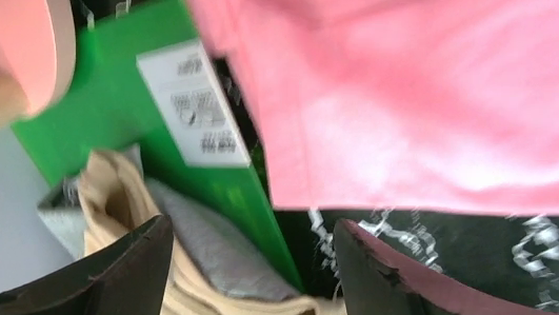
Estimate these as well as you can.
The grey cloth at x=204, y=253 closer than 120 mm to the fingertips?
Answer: Yes.
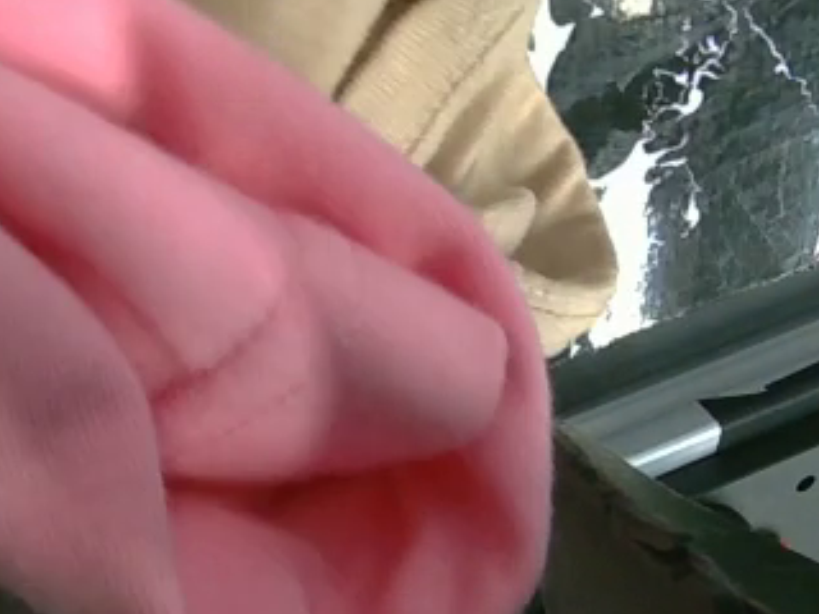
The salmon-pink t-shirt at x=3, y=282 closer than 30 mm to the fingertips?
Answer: No.
